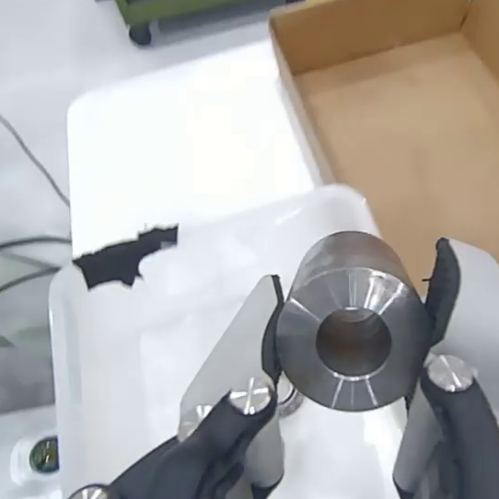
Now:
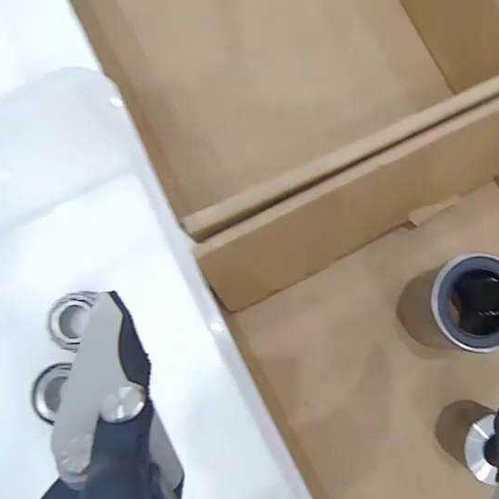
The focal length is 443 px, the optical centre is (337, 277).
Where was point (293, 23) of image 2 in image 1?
[472, 176]
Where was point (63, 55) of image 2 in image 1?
[292, 186]
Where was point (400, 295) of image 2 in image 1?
out of view
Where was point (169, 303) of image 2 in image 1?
hidden
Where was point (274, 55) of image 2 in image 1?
[456, 198]
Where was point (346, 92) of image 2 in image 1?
out of view
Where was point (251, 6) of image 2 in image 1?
[439, 163]
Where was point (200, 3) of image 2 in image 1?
[400, 158]
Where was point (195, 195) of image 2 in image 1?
hidden
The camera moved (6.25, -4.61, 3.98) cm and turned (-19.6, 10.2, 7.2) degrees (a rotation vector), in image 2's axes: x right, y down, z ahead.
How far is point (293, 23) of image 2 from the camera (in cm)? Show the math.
Match in image 1: (472, 176)
Lens distortion: small
With the camera's turn undone = (472, 176) rotated by (19.6, -10.2, -7.2) degrees = (378, -11)
Disparity in x = 378 − 293 = 85 px
Pixels from centre = 378 − 337 = 41 px
Depth = (focal length × move right − pixels from centre × move ahead) ÷ disparity = (443 × 6.25 − 41 × 3.98) ÷ 85 = (2768.75 − 163.18) ÷ 85 = 2605.57 ÷ 85 = 30.7 cm
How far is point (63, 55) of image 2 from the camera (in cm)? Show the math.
Match in image 1: (292, 186)
Lens distortion: too large to triangulate
Depth by eye ≈ 29.2 cm
